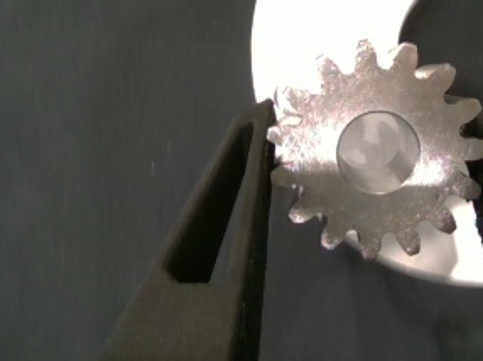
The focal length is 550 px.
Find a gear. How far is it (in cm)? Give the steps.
Pixel: (402, 152)
Endpoints: (365, 40), (388, 233)
Size in the image = sqrt((388 - 365)**2 + (233 - 40)**2) = 194 px
Actual size ~ 3.6 cm
Distance = focal length * actual size / size in the image = 550 * 3.6 / 194 = 10.2 cm
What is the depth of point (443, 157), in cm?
10.2
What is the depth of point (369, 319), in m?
0.172
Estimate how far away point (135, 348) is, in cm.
6.8
